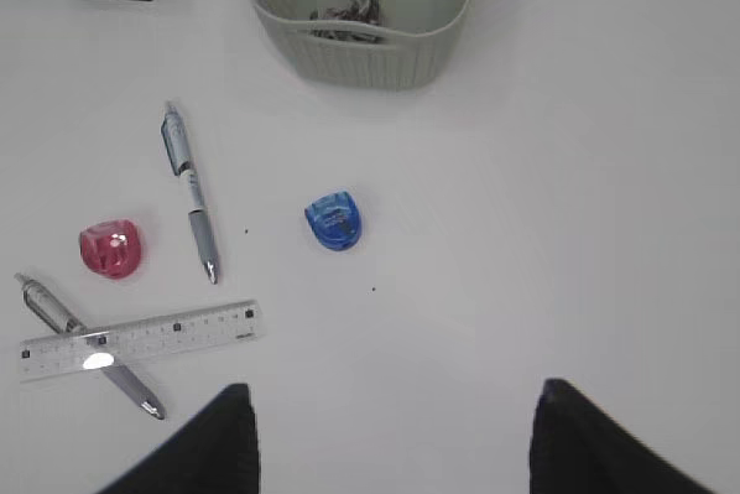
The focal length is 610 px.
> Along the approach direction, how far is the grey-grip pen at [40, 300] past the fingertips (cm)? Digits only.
29.2
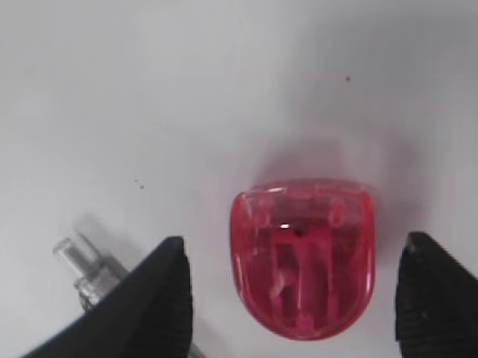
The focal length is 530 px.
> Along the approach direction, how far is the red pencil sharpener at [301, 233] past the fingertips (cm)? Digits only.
1.0
